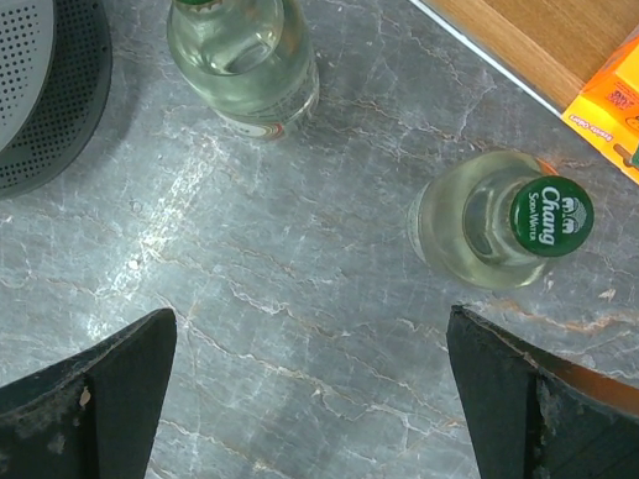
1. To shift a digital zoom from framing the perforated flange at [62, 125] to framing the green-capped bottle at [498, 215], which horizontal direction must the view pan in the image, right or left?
Right.
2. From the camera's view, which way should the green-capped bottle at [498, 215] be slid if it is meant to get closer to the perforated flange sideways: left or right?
Left.
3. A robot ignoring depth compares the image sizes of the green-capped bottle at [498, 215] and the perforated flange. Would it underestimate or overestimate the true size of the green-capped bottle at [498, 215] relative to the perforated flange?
Overestimate.
